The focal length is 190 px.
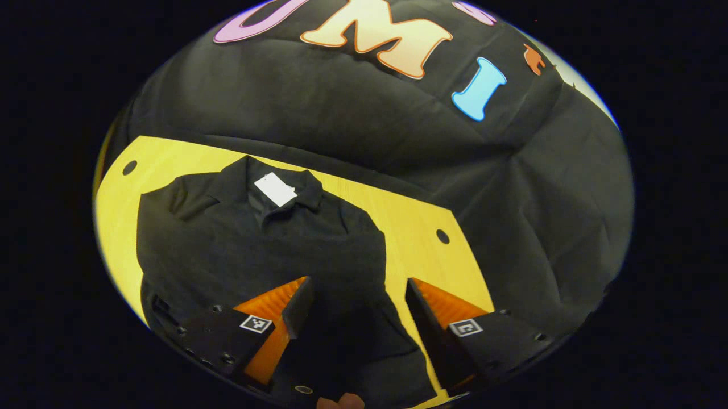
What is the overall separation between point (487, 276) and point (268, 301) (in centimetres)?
91.1

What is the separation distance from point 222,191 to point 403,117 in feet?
1.501

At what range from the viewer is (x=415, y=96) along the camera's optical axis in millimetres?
368

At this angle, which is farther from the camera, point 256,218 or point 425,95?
point 425,95

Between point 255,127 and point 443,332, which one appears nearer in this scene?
point 443,332

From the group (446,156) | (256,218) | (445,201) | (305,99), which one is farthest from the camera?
(445,201)

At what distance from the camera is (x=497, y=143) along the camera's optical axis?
49.6 cm

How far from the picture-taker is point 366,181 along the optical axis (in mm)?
571

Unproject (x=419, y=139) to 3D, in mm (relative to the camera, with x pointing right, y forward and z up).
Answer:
(165, 480, 226)

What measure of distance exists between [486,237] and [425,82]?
0.595m

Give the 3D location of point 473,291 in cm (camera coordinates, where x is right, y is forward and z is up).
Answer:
(28.7, 35.8, -25.1)

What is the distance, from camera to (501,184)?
1.770ft

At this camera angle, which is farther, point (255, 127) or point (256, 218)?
point (255, 127)

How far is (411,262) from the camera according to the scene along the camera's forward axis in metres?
0.335

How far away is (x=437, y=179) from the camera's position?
2.075 ft

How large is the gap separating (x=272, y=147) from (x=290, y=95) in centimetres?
17.9

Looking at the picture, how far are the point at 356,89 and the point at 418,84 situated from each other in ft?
0.523

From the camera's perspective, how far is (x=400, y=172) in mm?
589

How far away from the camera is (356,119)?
1.362 feet

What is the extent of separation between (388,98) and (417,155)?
23.1cm

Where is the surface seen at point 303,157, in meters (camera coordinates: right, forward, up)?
(-0.177, 0.490, 0.166)

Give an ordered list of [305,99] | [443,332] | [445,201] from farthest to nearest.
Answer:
[445,201] → [305,99] → [443,332]

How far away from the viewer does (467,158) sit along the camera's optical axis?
559mm
